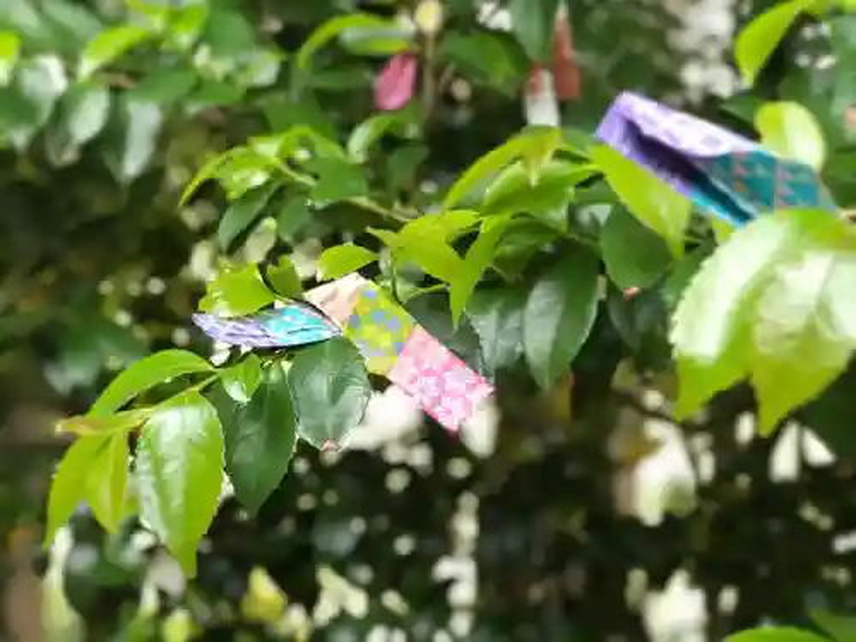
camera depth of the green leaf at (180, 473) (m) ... 0.547
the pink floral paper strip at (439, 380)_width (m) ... 0.021
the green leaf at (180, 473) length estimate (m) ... 0.062
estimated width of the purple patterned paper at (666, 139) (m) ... 0.022
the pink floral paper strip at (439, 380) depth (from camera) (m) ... 0.590
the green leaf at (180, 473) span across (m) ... 0.029
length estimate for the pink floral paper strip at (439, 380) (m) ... 0.036
